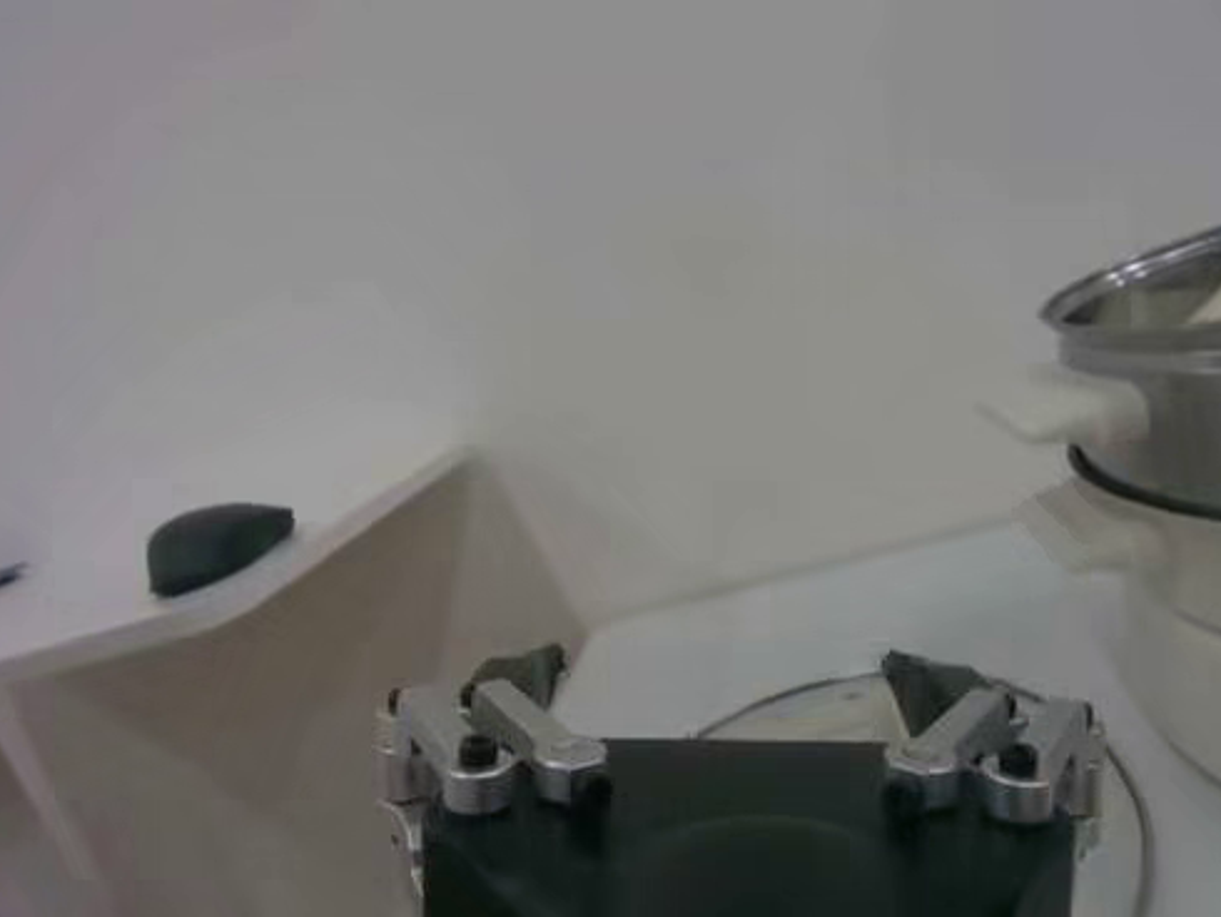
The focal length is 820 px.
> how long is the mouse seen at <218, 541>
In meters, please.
0.096 m
